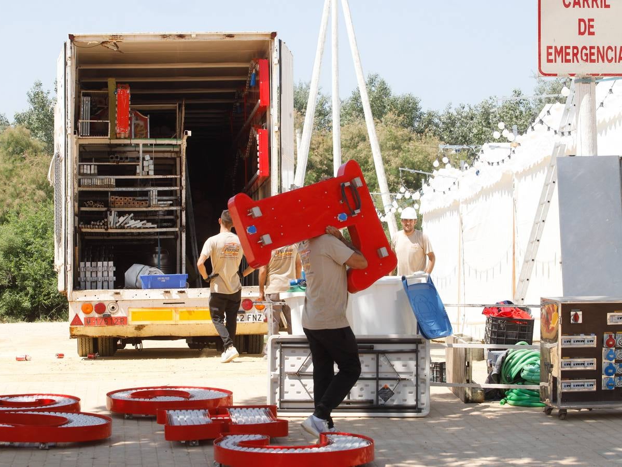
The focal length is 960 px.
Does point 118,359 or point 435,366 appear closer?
point 435,366

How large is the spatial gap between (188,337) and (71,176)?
243 cm

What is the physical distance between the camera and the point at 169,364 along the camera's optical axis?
1132 cm

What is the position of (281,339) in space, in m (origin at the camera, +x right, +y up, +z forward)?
(-0.22, -0.80, 7.28)

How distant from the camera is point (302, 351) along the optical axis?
7301 millimetres

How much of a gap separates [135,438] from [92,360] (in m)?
5.62

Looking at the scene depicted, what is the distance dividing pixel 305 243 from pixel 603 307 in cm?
239

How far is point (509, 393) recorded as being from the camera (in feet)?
26.5

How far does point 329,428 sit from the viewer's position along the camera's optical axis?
252 inches

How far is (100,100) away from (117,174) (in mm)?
1038

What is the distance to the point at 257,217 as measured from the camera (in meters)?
6.44

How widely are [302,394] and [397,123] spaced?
164 ft

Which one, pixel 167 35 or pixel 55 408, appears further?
pixel 167 35

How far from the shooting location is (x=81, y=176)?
1245 centimetres

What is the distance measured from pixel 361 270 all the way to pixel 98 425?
2004 mm

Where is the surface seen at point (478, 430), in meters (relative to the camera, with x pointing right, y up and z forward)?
(1.17, -1.38, 6.74)

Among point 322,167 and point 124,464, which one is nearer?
point 124,464

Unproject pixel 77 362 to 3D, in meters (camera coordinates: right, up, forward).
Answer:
(-2.83, -1.56, 11.63)

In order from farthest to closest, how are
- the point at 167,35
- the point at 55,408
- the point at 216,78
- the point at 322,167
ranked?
the point at 322,167
the point at 216,78
the point at 167,35
the point at 55,408

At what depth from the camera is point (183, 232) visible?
12530 millimetres

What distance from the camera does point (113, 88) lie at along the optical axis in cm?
1270

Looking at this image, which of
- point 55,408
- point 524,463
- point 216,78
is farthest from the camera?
point 216,78

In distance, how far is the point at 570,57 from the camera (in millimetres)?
8267
